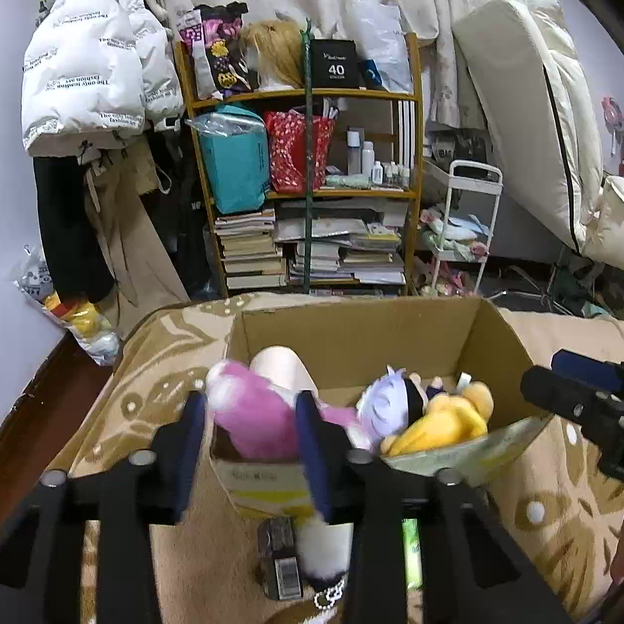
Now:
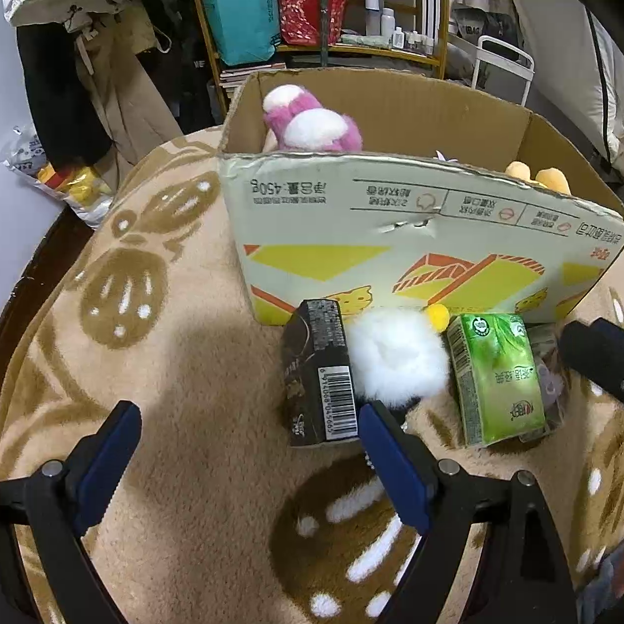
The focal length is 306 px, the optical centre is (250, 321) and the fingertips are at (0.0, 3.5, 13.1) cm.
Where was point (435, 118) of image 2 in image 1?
[390, 331]
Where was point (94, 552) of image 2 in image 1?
out of view
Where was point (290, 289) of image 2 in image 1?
[260, 505]
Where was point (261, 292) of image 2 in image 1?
[240, 506]
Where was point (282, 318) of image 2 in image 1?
[257, 515]
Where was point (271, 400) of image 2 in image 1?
[249, 566]
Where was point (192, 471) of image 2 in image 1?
[193, 606]
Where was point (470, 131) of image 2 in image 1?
[423, 334]
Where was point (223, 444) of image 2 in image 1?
[215, 592]
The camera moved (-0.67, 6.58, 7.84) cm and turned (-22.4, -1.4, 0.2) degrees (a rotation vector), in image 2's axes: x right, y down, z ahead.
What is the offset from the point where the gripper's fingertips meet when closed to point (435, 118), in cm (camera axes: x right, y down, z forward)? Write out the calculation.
Match in image 1: (390, 331)
Lens distortion: too large to triangulate
Depth ≈ 16.3 cm
Right of the camera ≈ 14.2 cm
Down from the camera ≈ -15.6 cm
Offset = (right, down, depth) - fingertips = (14.2, -15.6, 16.3) - (0.0, 3.5, 13.1) = (14.2, -19.1, 3.2) cm
Would closing now pinch that exact spot? no
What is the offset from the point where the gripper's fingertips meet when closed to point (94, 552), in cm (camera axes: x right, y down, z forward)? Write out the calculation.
Match in image 1: out of view, so can't triangulate
Depth ≈ 13.6 cm
Right of the camera ≈ -10.2 cm
Down from the camera ≈ 15.1 cm
Offset = (right, down, depth) - fingertips = (-10.2, 15.1, 13.6) - (0.0, 3.5, 13.1) = (-10.2, 11.6, 0.5) cm
Would closing now pinch that exact spot? no
